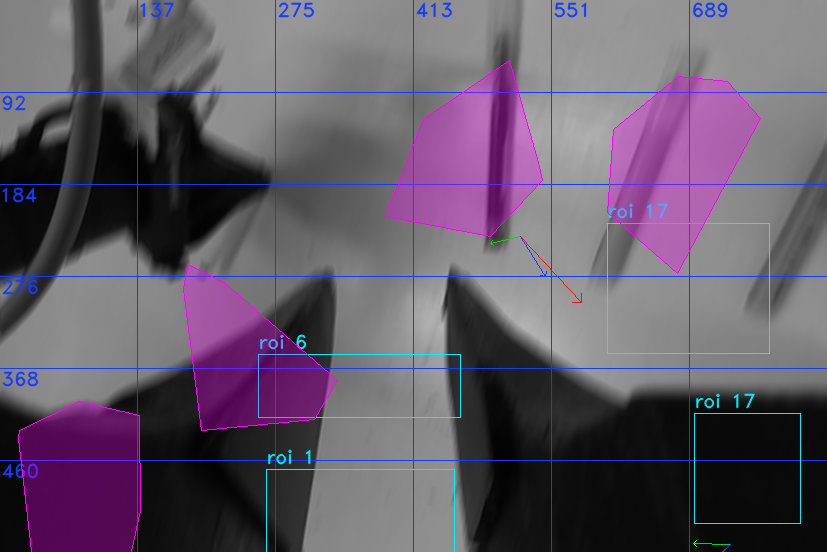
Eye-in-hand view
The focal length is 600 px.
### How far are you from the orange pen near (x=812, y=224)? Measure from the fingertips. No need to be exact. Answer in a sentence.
I'd put it at 205 mm.

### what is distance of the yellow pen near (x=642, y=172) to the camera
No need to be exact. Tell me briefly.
286 mm from the camera.

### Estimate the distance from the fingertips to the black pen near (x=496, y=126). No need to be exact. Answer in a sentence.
The black pen near (x=496, y=126) is 194 mm away.

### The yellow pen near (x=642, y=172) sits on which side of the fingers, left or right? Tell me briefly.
Right, as far as I can tell.

